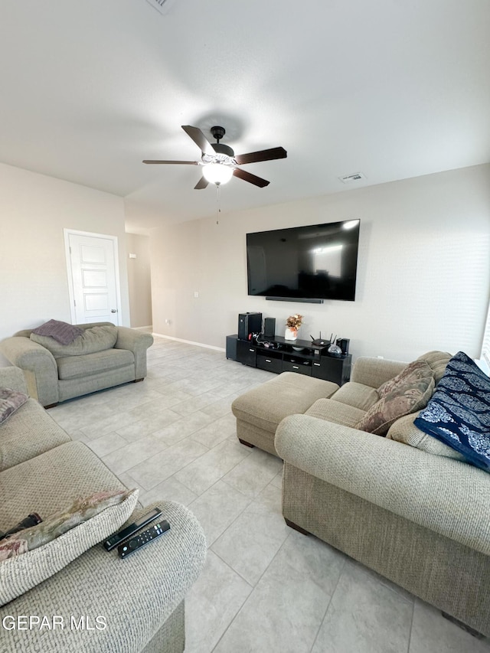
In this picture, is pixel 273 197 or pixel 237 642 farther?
pixel 273 197

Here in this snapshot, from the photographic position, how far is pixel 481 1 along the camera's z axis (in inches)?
49.0

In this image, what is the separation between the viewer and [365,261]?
141 inches

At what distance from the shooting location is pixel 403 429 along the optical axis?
3.88 ft

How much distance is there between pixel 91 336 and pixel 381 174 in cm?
406

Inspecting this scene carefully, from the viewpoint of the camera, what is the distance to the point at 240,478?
187 cm

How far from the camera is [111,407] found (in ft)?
9.49

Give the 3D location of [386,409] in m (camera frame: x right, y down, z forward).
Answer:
(0.75, 0.44, 1.41)

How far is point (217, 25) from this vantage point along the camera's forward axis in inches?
55.0

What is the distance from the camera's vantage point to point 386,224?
11.1ft

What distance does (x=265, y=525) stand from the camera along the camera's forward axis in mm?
1517

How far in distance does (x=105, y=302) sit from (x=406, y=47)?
4295 millimetres

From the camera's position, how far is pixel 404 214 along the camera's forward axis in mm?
3252

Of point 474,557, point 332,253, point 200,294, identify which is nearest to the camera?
point 474,557

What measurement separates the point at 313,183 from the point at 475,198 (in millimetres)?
1748

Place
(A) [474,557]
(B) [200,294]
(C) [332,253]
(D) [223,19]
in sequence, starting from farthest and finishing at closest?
(B) [200,294] → (C) [332,253] → (D) [223,19] → (A) [474,557]

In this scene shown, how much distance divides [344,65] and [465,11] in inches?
22.5

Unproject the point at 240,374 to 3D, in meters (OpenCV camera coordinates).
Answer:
(-0.06, 0.73, 4.01)

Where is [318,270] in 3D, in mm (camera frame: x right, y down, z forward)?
(1071, -810, 3850)

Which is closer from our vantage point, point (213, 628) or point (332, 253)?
point (213, 628)

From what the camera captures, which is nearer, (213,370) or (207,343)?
(213,370)

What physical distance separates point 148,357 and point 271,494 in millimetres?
3707

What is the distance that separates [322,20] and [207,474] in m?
2.76
